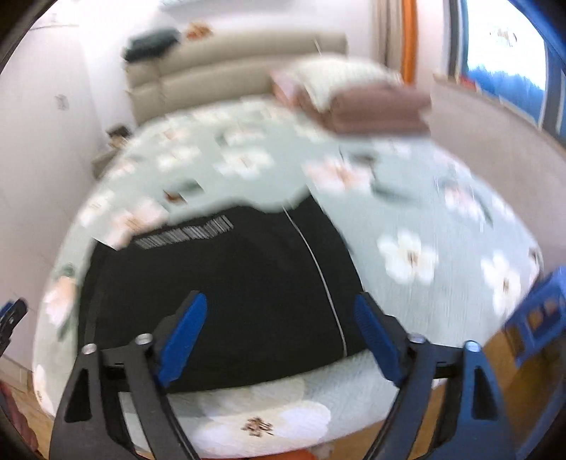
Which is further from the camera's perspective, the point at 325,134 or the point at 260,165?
the point at 325,134

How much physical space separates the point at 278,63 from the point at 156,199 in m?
1.501

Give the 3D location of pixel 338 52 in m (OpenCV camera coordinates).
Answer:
(0.480, -1.577, 1.332)

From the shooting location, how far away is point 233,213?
1.184ft

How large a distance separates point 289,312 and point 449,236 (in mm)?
436

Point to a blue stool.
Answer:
(538, 318)

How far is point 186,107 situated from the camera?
1.361 metres

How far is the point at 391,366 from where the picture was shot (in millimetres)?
65

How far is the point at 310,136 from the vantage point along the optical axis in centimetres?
82.4

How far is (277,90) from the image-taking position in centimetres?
133.8

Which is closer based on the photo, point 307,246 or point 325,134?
point 307,246

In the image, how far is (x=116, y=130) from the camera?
138.4 centimetres

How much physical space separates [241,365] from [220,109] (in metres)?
1.509

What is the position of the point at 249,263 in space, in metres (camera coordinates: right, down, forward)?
(-0.045, 0.039, 0.296)

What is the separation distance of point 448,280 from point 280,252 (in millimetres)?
343

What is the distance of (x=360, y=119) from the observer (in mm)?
789

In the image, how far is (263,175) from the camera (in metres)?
0.604

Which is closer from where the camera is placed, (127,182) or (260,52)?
(127,182)
